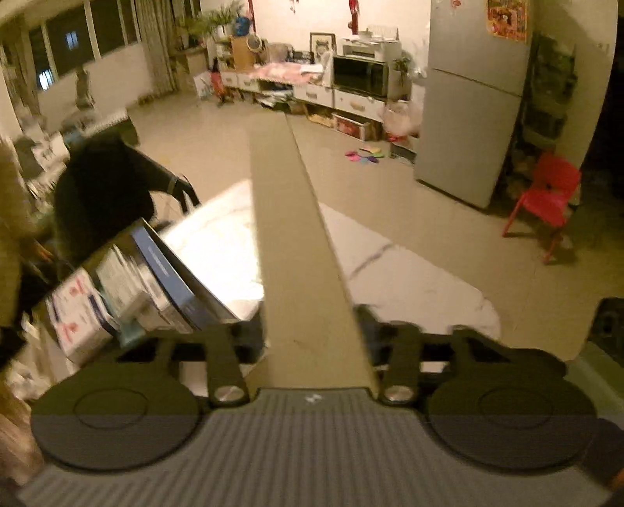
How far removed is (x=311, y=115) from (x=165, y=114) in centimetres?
202.5

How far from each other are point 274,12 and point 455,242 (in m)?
2.67

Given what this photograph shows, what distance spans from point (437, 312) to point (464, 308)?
4.5cm

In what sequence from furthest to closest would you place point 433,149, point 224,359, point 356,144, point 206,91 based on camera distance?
1. point 206,91
2. point 356,144
3. point 433,149
4. point 224,359

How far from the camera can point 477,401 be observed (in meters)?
0.05

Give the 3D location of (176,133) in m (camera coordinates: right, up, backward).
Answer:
(-1.418, 1.113, -2.607)

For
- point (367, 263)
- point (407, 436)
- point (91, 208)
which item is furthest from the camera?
point (91, 208)

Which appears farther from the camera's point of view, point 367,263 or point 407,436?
point 367,263

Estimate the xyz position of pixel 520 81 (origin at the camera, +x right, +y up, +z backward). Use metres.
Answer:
(0.944, 0.732, -0.917)

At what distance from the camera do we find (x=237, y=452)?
4.6 cm

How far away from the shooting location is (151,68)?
345.0 centimetres

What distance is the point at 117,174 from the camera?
771 mm

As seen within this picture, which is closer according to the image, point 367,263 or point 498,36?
point 367,263

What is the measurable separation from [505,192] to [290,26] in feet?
7.74

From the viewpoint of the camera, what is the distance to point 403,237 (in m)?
1.43

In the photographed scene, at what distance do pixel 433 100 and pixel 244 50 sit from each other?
2284mm

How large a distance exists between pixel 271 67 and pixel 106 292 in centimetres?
281.2

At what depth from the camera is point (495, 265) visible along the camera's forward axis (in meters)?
1.25

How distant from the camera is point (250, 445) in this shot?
47mm

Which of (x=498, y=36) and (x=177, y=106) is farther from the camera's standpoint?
(x=177, y=106)

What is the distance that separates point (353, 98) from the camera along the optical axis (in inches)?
76.95

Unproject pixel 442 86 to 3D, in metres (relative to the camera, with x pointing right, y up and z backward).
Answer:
(0.667, 0.803, -1.235)

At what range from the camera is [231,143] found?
7.572 feet
